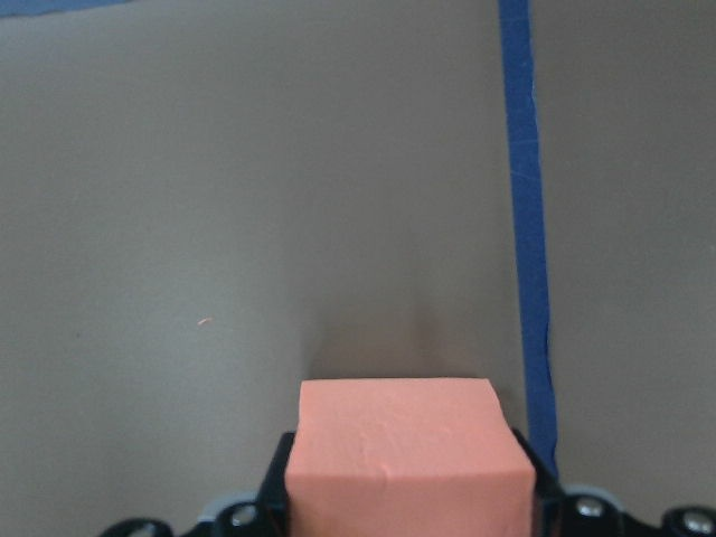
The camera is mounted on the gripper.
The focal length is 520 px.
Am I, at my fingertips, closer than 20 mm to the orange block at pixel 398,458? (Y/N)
N
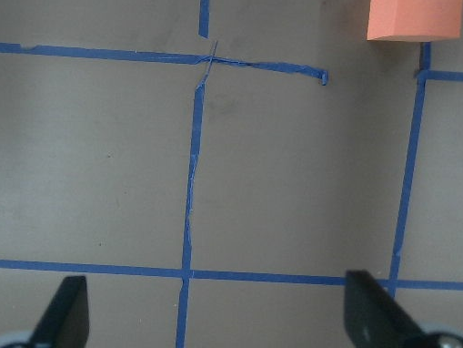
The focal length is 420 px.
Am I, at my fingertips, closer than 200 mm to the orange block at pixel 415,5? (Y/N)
N
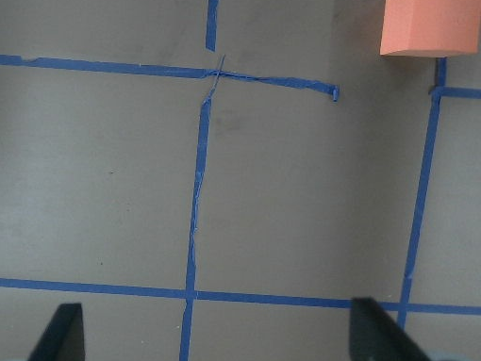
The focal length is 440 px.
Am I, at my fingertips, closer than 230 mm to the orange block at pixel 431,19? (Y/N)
N
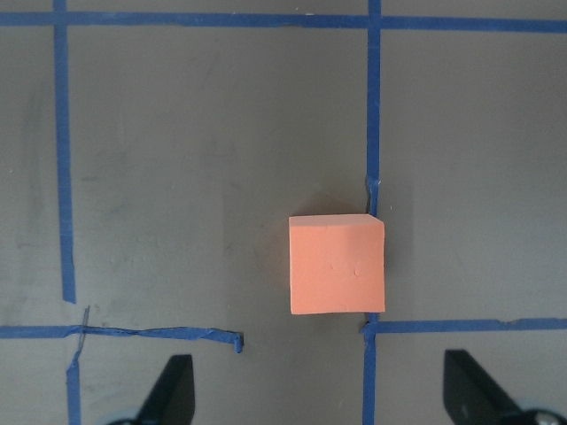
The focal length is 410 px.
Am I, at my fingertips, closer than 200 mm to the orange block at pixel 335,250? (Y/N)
Y
